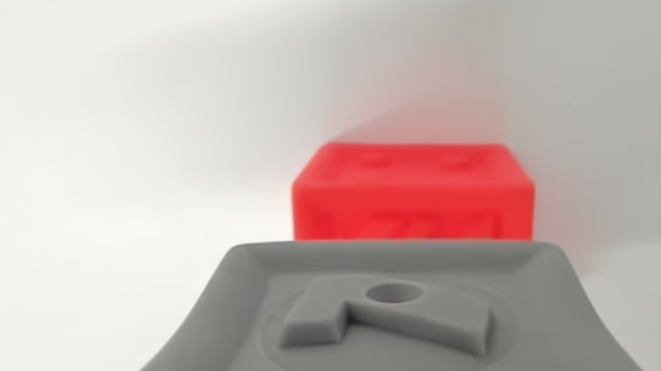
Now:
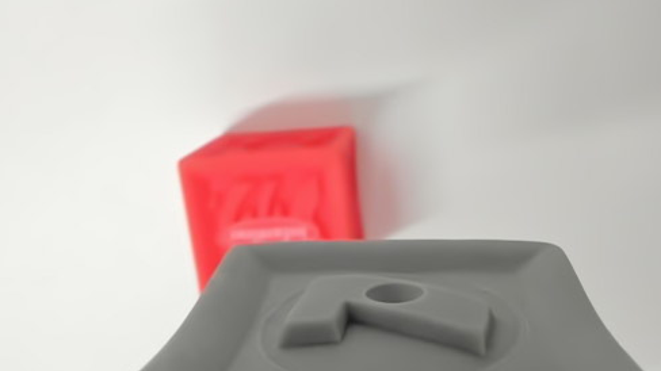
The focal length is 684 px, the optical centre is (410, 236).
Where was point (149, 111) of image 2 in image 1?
[231, 102]
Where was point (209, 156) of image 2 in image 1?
[333, 178]
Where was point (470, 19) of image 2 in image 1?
out of view
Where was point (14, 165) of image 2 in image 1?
[36, 159]
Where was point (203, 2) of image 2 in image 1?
out of view
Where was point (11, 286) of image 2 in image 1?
[17, 319]
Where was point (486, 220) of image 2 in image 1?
out of view
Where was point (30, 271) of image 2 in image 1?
[44, 301]
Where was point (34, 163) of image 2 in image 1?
[65, 158]
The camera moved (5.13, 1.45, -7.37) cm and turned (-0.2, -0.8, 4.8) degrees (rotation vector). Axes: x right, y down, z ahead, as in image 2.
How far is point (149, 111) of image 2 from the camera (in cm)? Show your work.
Same point in image 1: (231, 102)
Lens distortion: small
With the camera's turn undone = (231, 102) rotated by (0.2, 0.8, -4.8) degrees = (230, 115)
Parallax in x = 230 - 149 = 81 px
Pixels from centre = 230 - 410 = -180 px
Depth = (focal length × move right - pixels from centre × move ahead) / parallax = (684 × 5.13 - (-180) × (-7.37)) / 81 = (3508.92 - 1326.6) / 81 = 2182.32 / 81 = 26.9 cm
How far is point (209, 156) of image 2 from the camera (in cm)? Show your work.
Same point in image 1: (333, 178)
Lens distortion: small
With the camera's turn undone = (333, 178) rotated by (0.2, 0.8, -4.8) degrees = (338, 182)
Parallax in x = 338 - 209 = 129 px
Pixels from centre = 338 - 410 = -72 px
Depth = (focal length × move right - pixels from centre × move ahead) / parallax = (684 × 5.13 - (-72) × (-7.37)) / 129 = (3508.92 - 530.64) / 129 = 2978.28 / 129 = 23.1 cm
